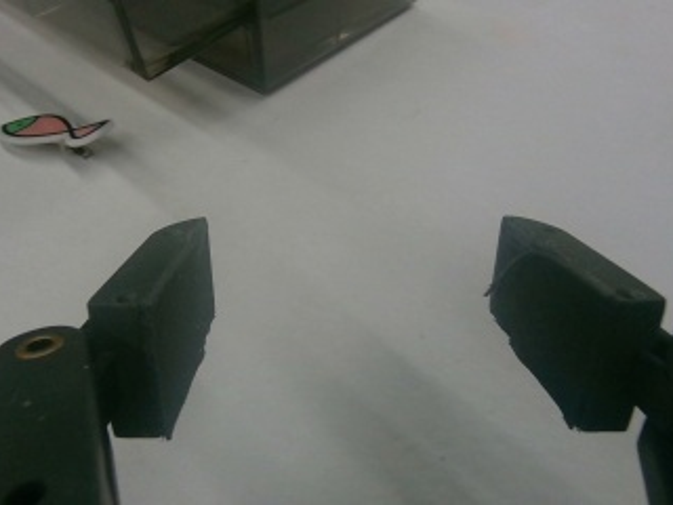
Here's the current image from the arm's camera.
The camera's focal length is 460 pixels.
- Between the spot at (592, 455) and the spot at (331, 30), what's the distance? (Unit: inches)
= 8.2
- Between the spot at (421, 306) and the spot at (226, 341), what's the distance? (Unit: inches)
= 2.5
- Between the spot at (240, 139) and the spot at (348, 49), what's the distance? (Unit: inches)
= 3.6
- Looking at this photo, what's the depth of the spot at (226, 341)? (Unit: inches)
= 5.4
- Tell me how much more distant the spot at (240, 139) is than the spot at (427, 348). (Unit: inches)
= 2.3
